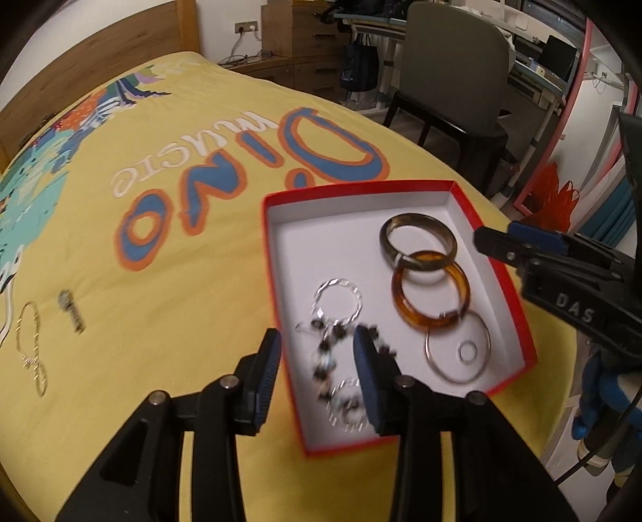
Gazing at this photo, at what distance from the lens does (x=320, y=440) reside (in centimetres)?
14.6

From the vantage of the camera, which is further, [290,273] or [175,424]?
[290,273]

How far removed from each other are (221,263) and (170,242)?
0.222ft

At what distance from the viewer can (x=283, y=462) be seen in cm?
13.5

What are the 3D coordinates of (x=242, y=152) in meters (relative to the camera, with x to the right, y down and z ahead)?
(-0.101, -0.158, 0.291)

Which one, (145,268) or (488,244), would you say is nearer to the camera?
(488,244)

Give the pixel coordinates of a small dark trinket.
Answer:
[72, 311]

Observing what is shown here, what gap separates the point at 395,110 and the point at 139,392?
3.659 ft

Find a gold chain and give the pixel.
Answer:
(30, 349)

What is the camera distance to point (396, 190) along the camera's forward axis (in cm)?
22.7

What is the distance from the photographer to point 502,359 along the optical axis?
0.573 ft

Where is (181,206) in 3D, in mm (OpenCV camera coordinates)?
(-155, -73, 242)

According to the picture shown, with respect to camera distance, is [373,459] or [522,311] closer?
[373,459]

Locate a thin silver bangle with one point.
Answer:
(460,347)

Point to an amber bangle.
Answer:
(431, 291)

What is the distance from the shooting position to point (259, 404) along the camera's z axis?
0.072 meters

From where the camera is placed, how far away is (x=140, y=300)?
18.5 centimetres

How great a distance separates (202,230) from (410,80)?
91.2cm

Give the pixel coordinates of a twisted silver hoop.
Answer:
(339,301)

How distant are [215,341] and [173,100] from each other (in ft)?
2.309

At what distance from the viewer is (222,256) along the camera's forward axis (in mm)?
214

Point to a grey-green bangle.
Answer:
(417, 241)

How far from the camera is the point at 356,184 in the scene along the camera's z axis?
8.44 inches
